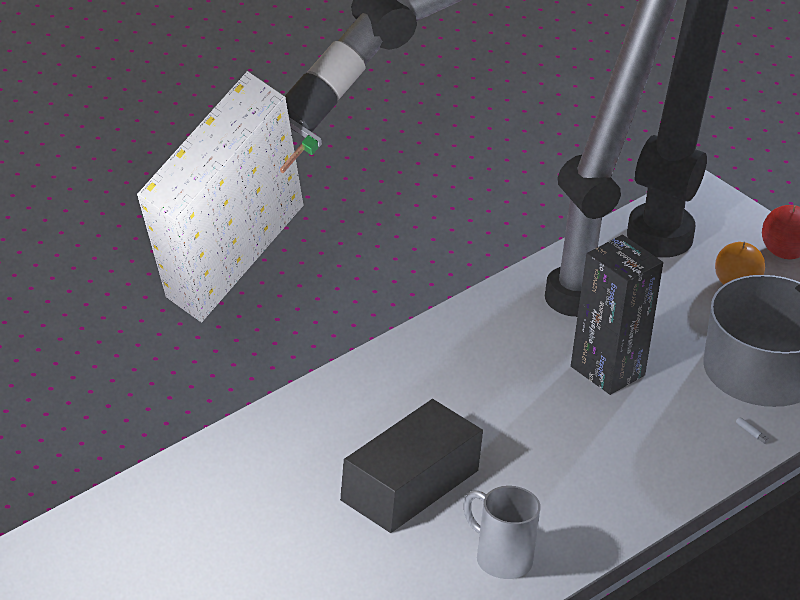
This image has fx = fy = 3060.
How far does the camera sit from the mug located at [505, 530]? 3.77m from the camera.
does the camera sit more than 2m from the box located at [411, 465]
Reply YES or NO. YES
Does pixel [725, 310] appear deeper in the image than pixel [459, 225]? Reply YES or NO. NO
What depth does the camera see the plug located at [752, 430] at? The plug located at [752, 430] sits about 4.07m away.
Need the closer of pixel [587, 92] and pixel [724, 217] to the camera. Pixel [724, 217], it seems.
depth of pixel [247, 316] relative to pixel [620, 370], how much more 1.38m more distance.
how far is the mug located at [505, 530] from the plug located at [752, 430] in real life Roughly 0.46m.
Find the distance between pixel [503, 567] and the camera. I'd say 3.81m.
